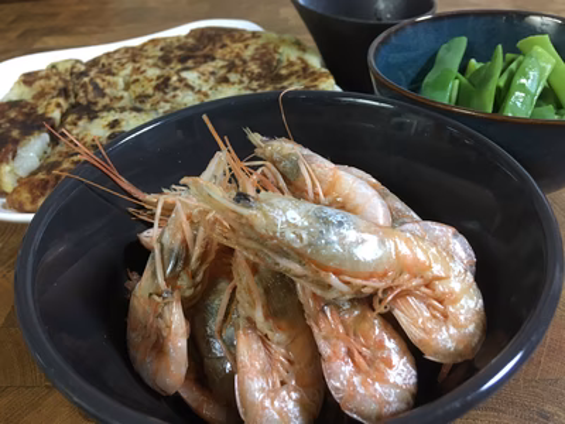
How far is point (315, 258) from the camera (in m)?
0.15
